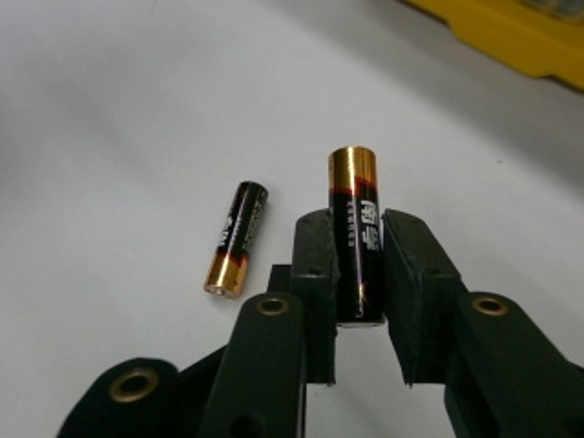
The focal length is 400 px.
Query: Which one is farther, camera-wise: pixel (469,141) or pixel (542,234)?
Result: pixel (469,141)
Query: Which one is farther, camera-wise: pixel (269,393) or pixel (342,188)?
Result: pixel (342,188)
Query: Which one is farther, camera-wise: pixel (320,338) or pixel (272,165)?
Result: pixel (272,165)
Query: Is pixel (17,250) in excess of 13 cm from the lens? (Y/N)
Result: Y
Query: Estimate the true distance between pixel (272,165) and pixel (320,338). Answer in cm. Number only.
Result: 12.8
